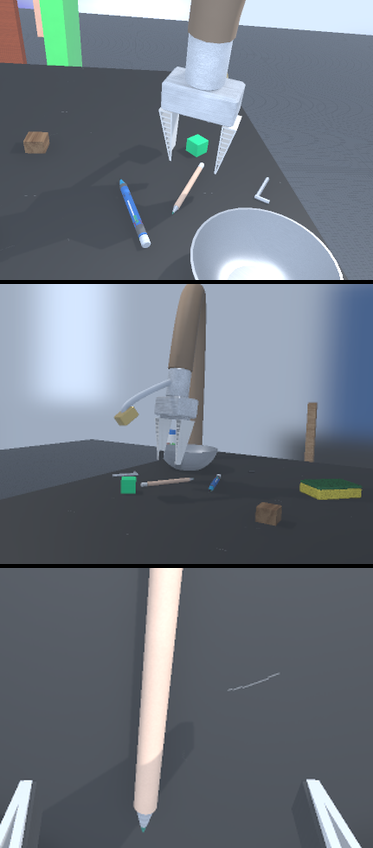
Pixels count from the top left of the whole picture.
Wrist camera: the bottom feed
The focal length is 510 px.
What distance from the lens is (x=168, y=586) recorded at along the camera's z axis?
0.484 ft

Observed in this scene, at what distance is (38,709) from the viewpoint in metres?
0.183

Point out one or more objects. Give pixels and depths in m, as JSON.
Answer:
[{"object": "pen", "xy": [159, 634], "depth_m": 0.157}]

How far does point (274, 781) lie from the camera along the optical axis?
0.213m

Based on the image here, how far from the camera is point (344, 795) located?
0.220 metres

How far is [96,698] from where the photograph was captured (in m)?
0.182

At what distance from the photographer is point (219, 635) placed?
16.9 centimetres

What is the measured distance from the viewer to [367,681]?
7.28 inches
